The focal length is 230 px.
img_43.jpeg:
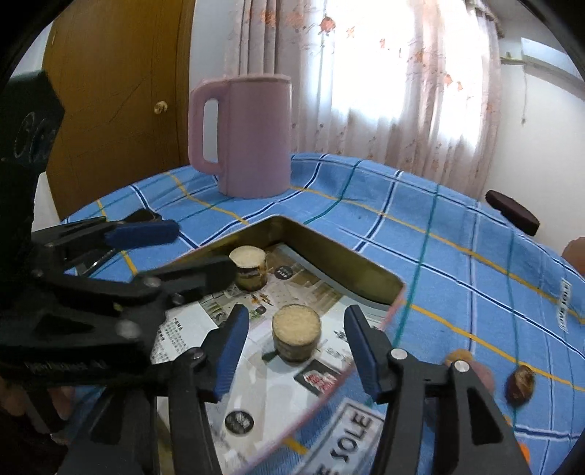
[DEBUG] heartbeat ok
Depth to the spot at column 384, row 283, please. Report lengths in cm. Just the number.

17.1

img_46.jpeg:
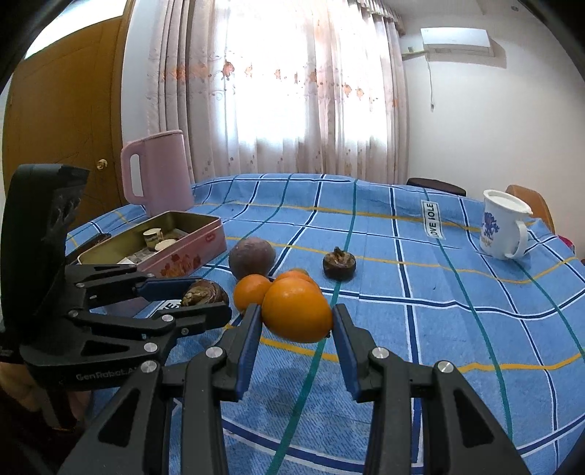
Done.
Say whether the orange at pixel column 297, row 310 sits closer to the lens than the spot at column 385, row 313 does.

yes

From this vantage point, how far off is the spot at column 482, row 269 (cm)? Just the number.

23.5

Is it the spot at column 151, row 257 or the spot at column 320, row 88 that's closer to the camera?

spot at column 151, row 257

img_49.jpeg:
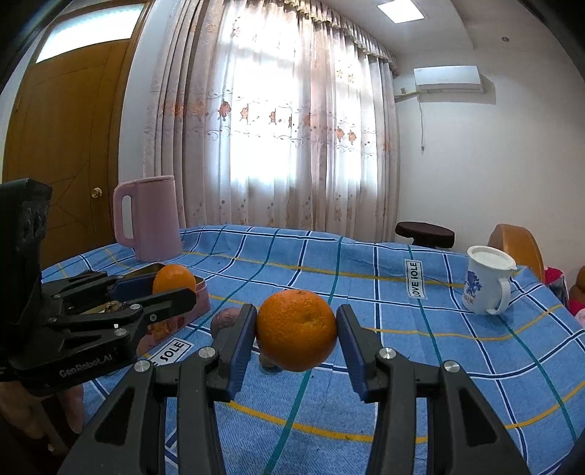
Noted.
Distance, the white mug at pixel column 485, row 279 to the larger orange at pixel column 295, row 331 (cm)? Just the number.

33.8

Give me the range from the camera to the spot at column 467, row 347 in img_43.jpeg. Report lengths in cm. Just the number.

14.9

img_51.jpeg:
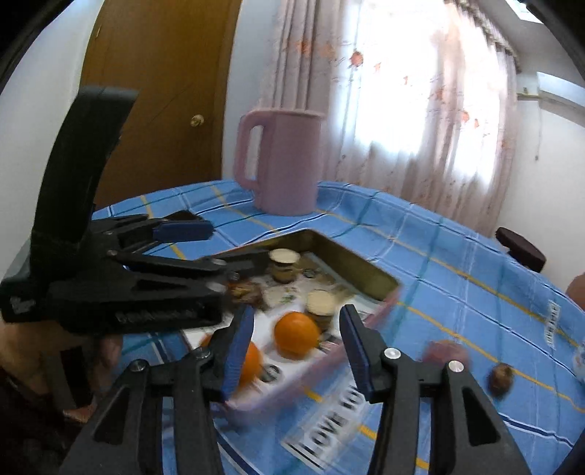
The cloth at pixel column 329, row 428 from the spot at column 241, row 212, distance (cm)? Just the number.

39.7

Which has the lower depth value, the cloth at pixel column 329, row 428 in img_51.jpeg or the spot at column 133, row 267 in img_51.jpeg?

spot at column 133, row 267 in img_51.jpeg

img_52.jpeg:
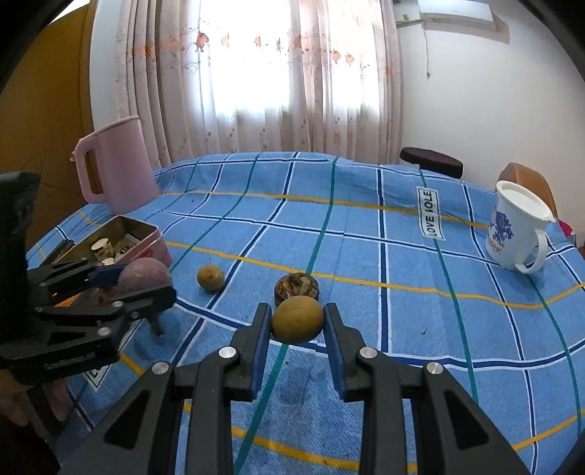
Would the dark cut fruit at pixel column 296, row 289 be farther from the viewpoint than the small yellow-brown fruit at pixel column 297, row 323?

yes

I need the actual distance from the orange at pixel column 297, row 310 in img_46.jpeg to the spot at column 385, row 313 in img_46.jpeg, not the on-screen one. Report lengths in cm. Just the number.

11.9

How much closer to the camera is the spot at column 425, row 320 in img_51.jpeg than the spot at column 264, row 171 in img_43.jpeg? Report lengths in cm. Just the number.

13.3

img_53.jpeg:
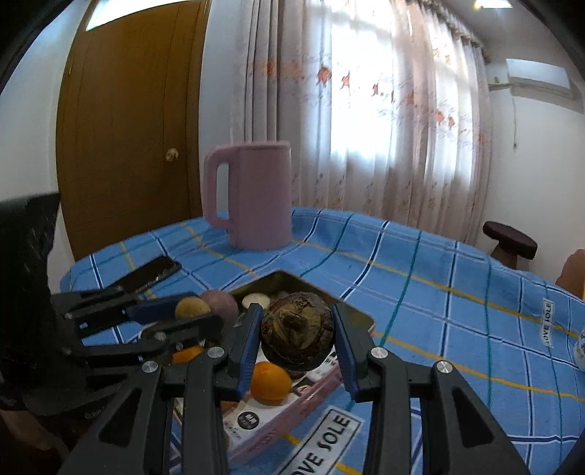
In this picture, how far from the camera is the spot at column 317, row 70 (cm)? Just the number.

86.2

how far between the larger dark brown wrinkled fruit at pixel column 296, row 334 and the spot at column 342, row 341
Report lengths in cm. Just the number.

2.2

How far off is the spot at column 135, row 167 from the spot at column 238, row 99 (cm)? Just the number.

55.2

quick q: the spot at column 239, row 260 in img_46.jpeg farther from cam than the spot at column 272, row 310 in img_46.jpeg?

yes

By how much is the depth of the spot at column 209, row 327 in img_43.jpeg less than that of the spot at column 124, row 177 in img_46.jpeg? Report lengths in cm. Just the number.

23.5

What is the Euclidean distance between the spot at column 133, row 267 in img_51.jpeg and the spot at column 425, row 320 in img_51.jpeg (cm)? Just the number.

28.0

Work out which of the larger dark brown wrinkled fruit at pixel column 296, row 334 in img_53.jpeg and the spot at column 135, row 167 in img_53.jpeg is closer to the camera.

larger dark brown wrinkled fruit at pixel column 296, row 334 in img_53.jpeg

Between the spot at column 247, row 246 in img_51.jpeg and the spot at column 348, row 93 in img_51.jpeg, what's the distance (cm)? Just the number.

105.9

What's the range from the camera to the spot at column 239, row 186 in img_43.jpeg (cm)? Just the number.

36.5

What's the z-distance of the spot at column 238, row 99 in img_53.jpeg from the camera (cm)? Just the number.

78.2

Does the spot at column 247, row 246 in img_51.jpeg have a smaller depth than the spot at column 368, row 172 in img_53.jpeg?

yes

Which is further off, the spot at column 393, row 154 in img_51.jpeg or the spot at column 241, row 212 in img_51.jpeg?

spot at column 393, row 154 in img_51.jpeg

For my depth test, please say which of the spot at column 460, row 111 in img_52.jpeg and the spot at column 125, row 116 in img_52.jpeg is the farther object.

spot at column 460, row 111 in img_52.jpeg

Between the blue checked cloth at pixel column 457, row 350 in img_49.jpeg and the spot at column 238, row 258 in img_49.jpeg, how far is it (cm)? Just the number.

46.0

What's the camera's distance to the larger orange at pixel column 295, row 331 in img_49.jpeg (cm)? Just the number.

10.4

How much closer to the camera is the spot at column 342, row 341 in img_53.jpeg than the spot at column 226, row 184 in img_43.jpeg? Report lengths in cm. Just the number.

28.4

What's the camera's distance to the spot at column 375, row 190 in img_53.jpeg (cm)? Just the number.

125.4

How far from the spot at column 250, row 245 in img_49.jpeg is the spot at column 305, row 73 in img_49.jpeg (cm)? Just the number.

147.7

